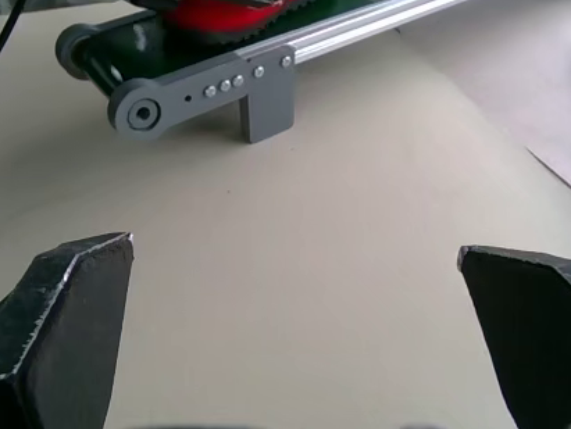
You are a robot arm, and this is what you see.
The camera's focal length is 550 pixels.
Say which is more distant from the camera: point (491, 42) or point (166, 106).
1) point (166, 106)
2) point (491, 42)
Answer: 2)
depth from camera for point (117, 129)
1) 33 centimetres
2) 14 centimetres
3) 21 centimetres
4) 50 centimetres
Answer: 1)
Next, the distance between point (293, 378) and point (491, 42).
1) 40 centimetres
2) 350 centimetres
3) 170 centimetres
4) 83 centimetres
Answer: 1)
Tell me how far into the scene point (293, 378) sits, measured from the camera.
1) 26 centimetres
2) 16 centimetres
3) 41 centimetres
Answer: 1)
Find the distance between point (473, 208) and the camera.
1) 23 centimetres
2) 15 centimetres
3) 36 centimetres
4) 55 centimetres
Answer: 3)
